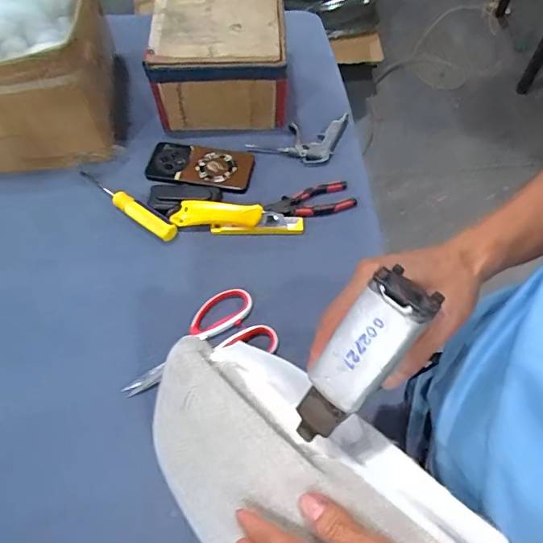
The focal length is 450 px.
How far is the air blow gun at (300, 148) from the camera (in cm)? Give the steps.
Edges: (245, 146), (346, 127)
Physical size across the view ≈ 17.0 cm
Size in pixels = √((346 - 245)² + (146 - 127)²) = 103 px
Distance from the camera = focal length × physical size / size in pixels = 450 × 17.0 / 103 = 74.3 cm
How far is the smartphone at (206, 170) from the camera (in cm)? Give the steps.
Edges: (150, 158), (252, 173)
Physical size across the view ≈ 16.6 cm
Size in pixels = √((252 - 150)² + (173 - 158)²) = 103 px
Distance from the camera = focal length × physical size / size in pixels = 450 × 16.6 / 103 = 72.5 cm
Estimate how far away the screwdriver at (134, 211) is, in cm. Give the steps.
Edges: (80, 171), (175, 237)
Physical size across the view ≈ 17.1 cm
Size in pixels = √((175 - 80)² + (237 - 171)²) = 116 px
Distance from the camera = focal length × physical size / size in pixels = 450 × 17.1 / 116 = 66.3 cm
